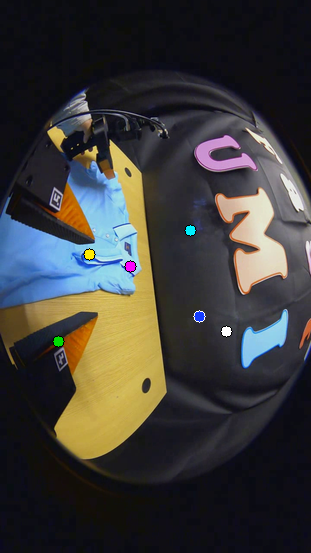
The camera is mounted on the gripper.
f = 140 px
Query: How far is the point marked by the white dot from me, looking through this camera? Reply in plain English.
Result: 36.3 cm.
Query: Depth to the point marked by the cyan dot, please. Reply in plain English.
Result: It's 44.1 cm away.
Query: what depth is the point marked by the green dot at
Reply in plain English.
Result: Estimated at 6.7 cm.
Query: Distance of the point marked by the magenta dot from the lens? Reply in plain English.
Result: 38.9 cm from the camera.
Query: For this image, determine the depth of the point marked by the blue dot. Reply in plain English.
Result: Somewhere near 42.0 cm.
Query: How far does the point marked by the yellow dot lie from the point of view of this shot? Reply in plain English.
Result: Close to 24.4 cm.
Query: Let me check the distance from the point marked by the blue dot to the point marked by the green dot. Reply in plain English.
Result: Just about 44.0 cm.
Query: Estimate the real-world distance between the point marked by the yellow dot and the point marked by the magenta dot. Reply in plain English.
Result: The distance is about 16.2 cm.
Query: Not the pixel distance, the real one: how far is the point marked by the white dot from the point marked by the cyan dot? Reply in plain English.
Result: It comes to 37.1 cm.
